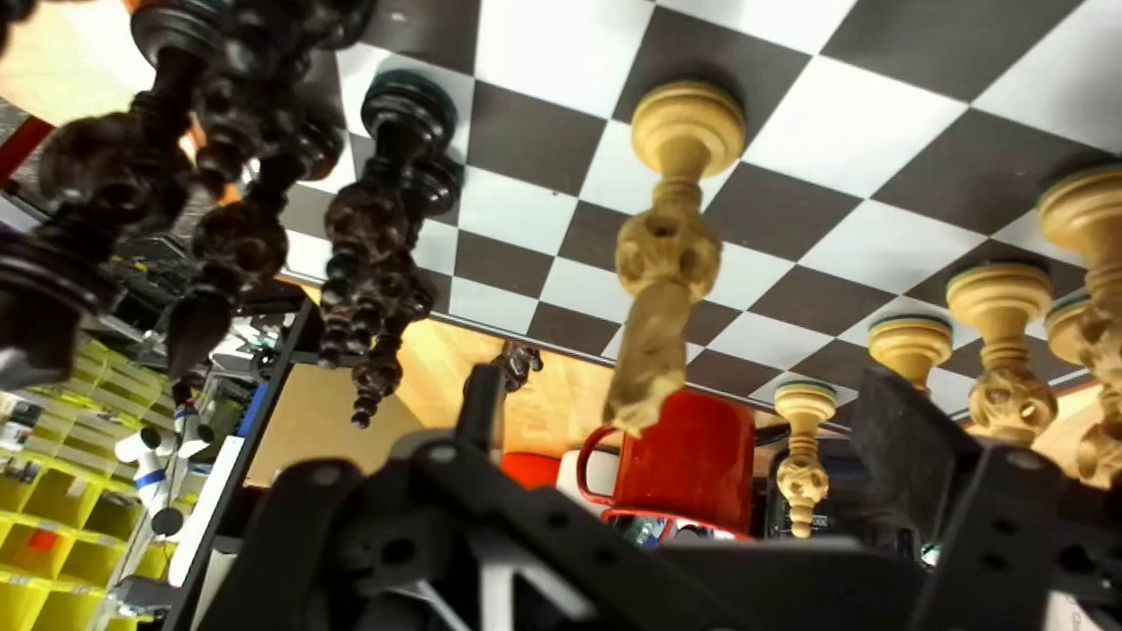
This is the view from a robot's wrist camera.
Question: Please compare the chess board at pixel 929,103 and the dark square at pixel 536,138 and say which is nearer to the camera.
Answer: the chess board

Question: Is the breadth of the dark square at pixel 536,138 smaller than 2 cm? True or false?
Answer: false

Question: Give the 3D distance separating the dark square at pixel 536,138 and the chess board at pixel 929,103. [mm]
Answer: 103 mm

